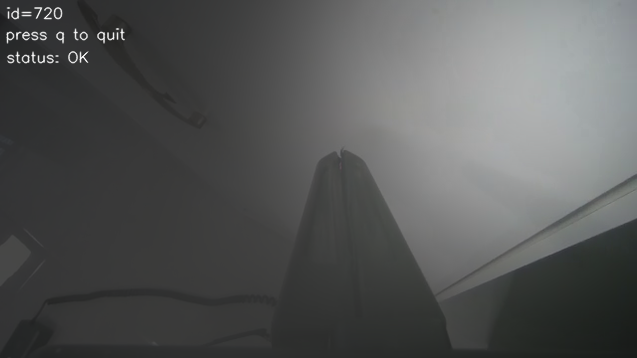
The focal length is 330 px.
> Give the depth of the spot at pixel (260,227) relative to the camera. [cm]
96.1
